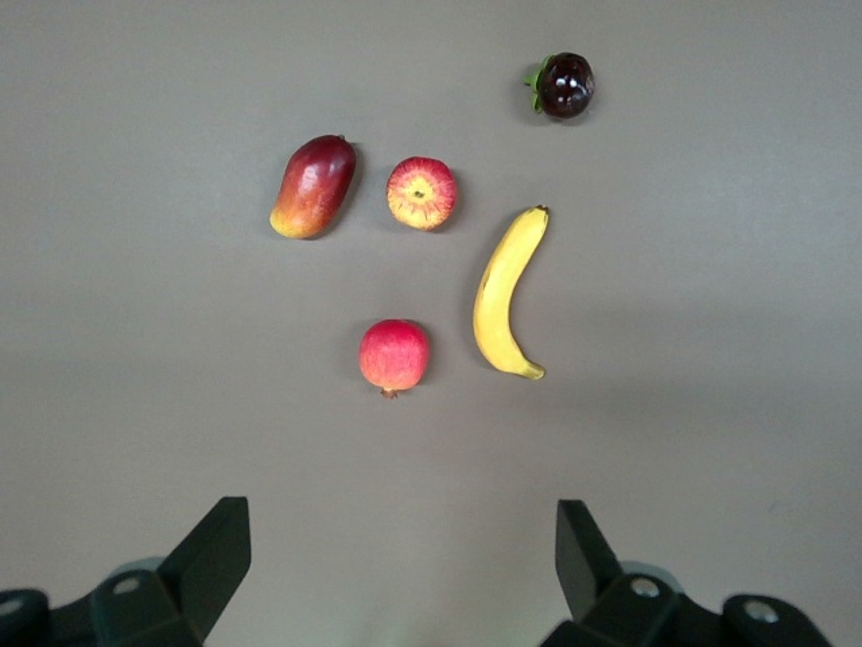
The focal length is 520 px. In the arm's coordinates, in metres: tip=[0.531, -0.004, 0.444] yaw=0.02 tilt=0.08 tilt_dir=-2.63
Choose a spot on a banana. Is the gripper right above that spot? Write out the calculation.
Banana: pixel (507, 263)
Where the gripper would land: (454, 333)
Error right in the image ≈ 0.059 m
Error up in the image ≈ 0.080 m
Image right, in the arm's axes = (cos(yaw), sin(yaw)) = (cos(0.02), sin(0.02)) = (1.000, 0.020)
Image up, in the arm's axes = (-sin(yaw), cos(yaw)) = (-0.020, 1.000)
Move = error right × image right + error up × image up = 0.059 × (1.000, 0.020) + 0.080 × (-0.020, 1.000) = (0.057, 0.081) m
Target = tip + move = (0.531, -0.004) + (0.057, 0.081) = (0.588, 0.077) m
Length of the move = √(0.057² + 0.081²) = 0.099 m
Lined up (within 0.02 m)? 0.099 ≥ 0.02, so no
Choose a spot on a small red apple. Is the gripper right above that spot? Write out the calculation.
Small red apple: pixel (420, 188)
Where the gripper would land: (454, 333)
Error right in the image ≈ -0.029 m
Error up in the image ≈ 0.157 m
Image right, in the arm's axes = (cos(yaw), sin(yaw)) = (cos(0.02), sin(0.02)) = (1.000, 0.020)
Image up, in the arm's axes = (-sin(yaw), cos(yaw)) = (-0.020, 1.000)
Move = error right × image right + error up × image up = -0.029 × (1.000, 0.020) + 0.157 × (-0.020, 1.000) = (-0.032, 0.156) m
Target = tip + move = (0.531, -0.004) + (-0.032, 0.156) = (0.499, 0.152) m
Length of the move = √((-0.032)² + 0.156²) = 0.159 m
Lined up (within 0.02 m)? 0.159 ≥ 0.02, so no
